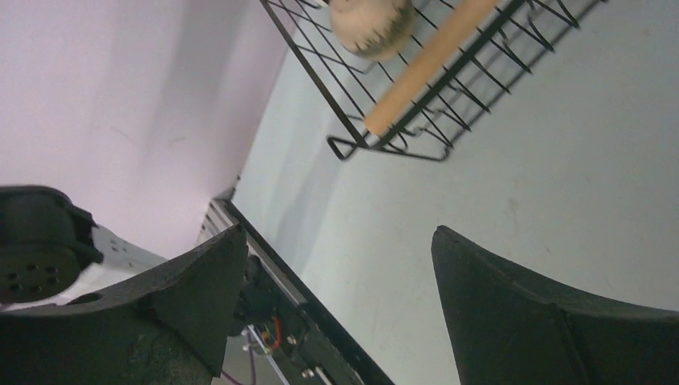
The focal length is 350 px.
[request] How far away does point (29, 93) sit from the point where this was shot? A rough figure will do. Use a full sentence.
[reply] The estimated depth of point (29, 93) from the camera is 20 in.
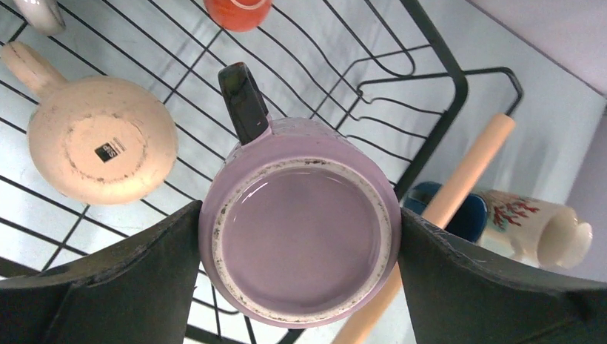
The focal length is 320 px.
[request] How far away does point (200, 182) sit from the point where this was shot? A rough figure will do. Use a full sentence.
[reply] The estimated depth of point (200, 182) from the camera is 14 in.
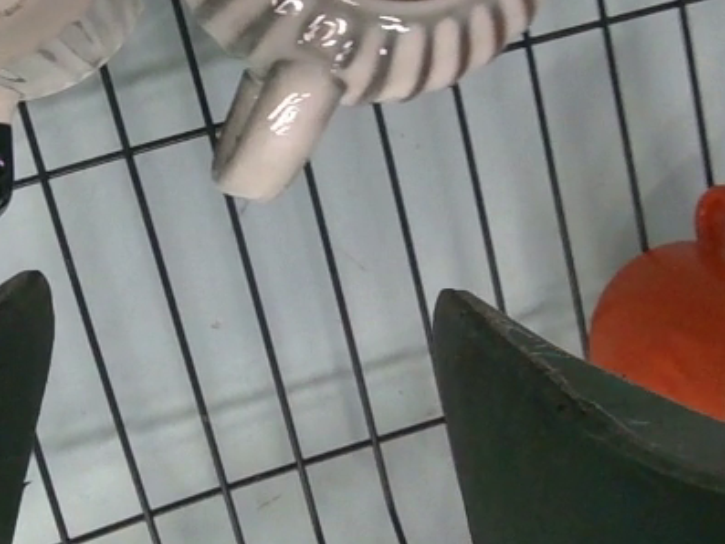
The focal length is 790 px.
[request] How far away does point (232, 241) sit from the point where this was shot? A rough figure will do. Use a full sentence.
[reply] The estimated depth of point (232, 241) from the camera is 10 in.
